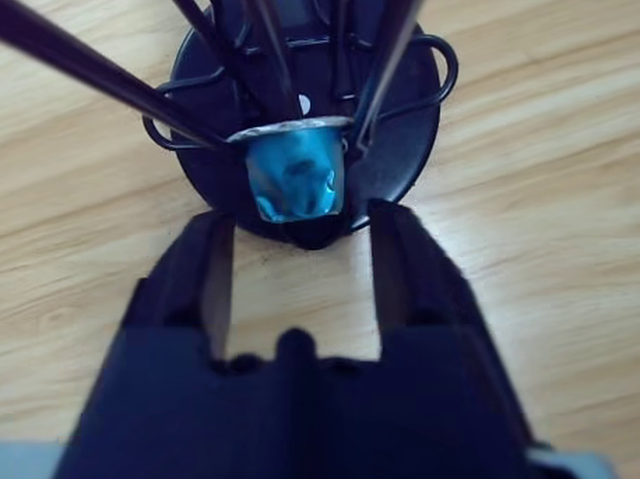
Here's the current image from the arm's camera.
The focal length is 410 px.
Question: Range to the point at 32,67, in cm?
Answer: about 17.6 cm

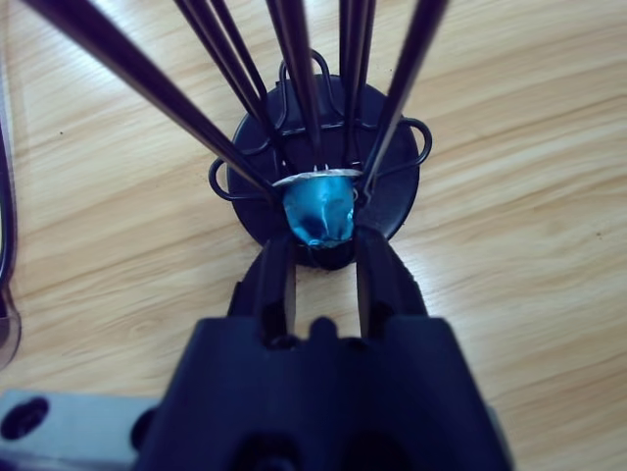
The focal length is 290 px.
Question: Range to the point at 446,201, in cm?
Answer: about 17.0 cm

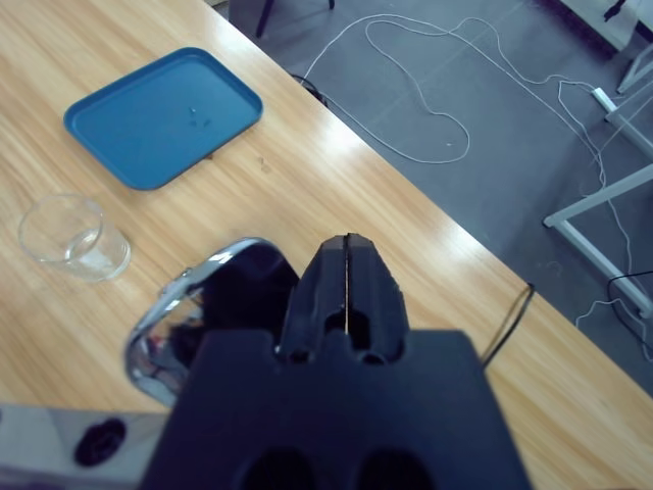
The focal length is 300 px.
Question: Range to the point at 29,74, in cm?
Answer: about 40.8 cm

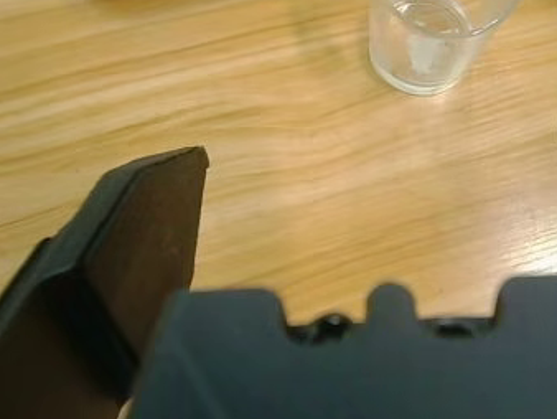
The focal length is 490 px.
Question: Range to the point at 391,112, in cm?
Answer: about 28.4 cm

